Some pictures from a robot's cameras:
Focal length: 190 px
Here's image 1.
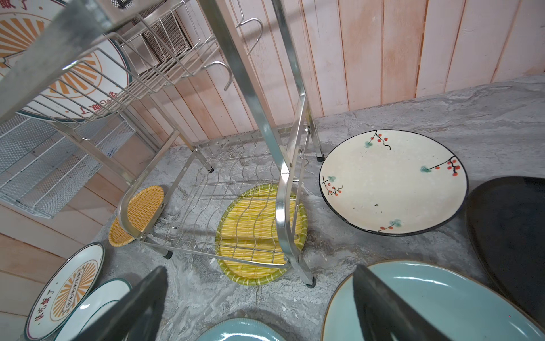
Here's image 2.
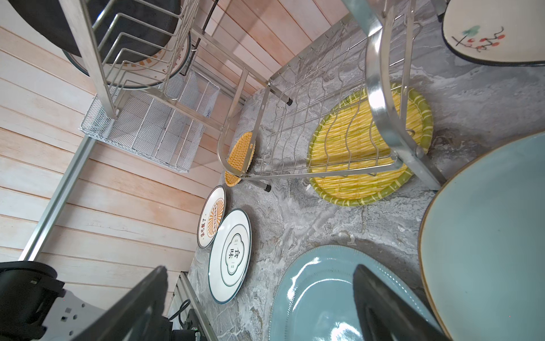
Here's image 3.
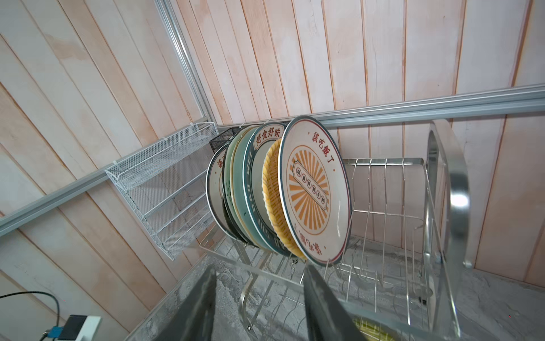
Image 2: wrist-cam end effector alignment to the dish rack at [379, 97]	9.3 centimetres to the right; 6.7 centimetres up
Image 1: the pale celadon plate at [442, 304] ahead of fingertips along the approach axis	6.0 centimetres
